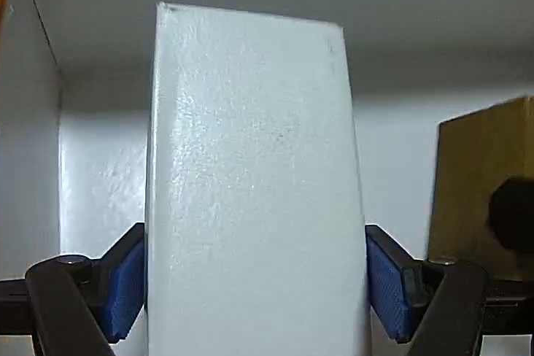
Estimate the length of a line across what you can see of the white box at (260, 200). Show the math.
Physical span ≈ 4.9 cm
Endpoints: (146, 201), (360, 200)
Apparent span = √((360 - 146)² + (201 - 200)²) = 214 px
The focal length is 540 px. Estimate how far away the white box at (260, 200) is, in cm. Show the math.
Depth = focal length · physical span / apparent span = 540 · 4.9 / 214 = 12.4 cm
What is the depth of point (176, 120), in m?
0.125
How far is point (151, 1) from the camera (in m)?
0.228
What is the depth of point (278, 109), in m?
0.132
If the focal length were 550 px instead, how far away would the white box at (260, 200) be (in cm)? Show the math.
Depth = focal length · physical span / apparent span = 550 · 4.9 / 214 = 12.6 cm
